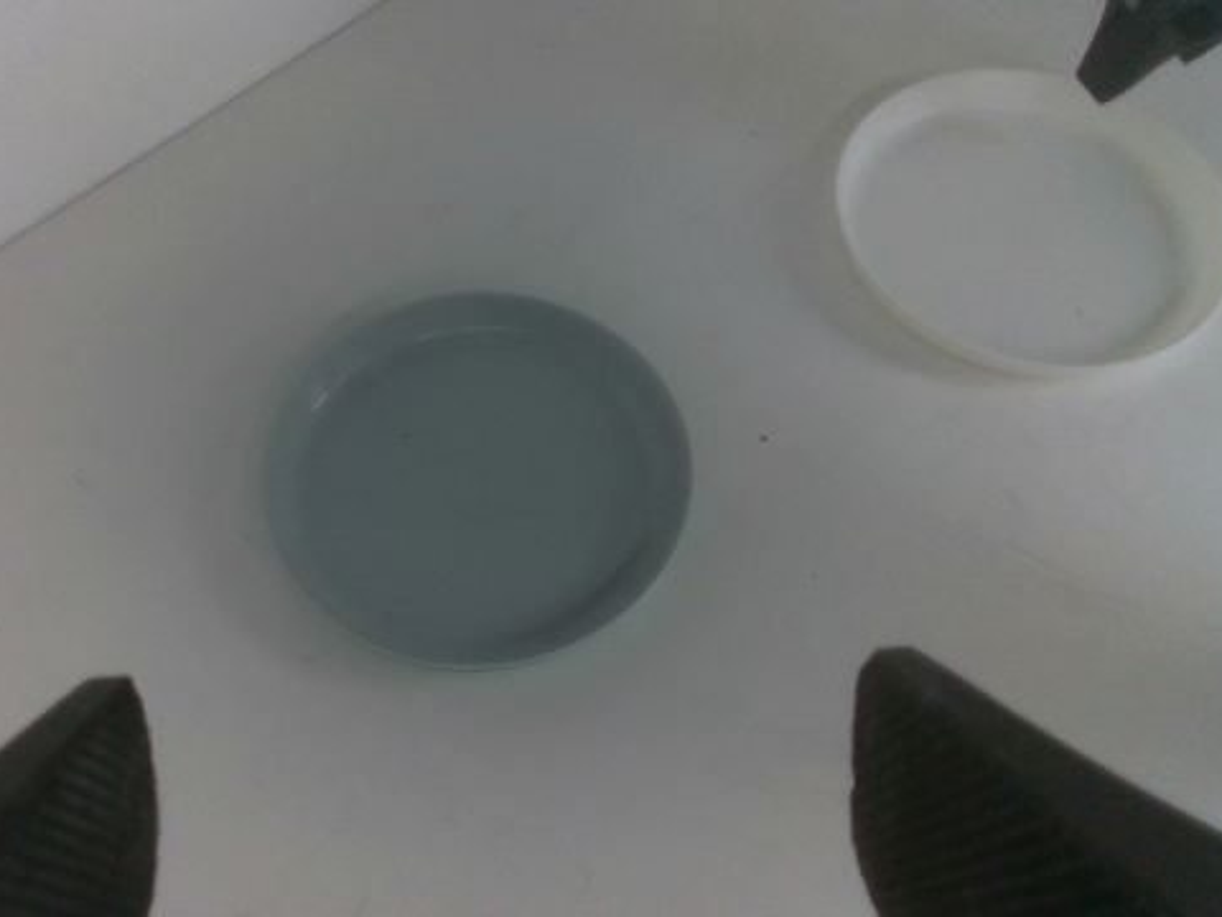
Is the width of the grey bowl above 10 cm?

Yes

